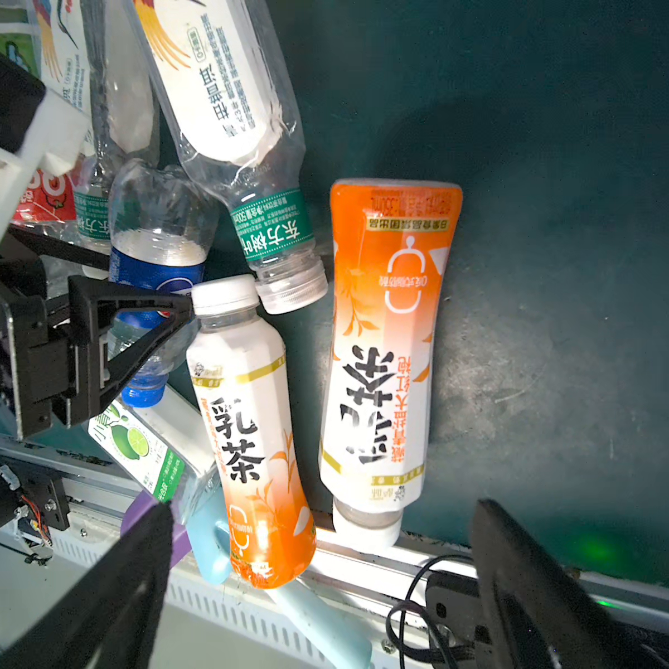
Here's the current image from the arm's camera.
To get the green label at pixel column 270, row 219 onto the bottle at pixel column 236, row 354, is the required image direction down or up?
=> down
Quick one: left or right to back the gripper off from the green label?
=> right
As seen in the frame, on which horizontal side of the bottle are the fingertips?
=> right
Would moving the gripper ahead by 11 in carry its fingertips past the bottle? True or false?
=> true
